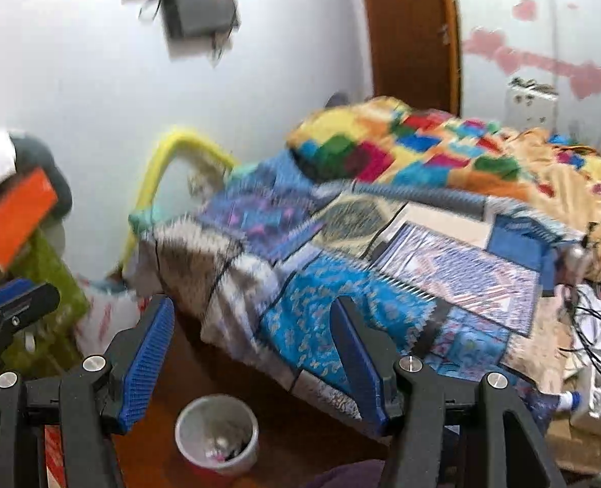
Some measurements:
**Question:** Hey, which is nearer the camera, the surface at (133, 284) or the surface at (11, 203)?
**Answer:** the surface at (11, 203)

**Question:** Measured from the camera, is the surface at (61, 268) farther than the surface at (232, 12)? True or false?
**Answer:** false

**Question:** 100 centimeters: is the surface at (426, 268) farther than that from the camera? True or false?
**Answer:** false

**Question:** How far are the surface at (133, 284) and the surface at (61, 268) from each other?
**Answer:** approximately 19.9 centimeters

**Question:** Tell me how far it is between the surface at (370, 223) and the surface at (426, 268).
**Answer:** approximately 17.4 centimeters

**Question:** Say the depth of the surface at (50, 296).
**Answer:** approximately 13.0 centimeters

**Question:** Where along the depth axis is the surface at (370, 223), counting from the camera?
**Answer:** approximately 66.2 centimeters

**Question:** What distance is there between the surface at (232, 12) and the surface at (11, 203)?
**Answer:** approximately 131.4 centimeters

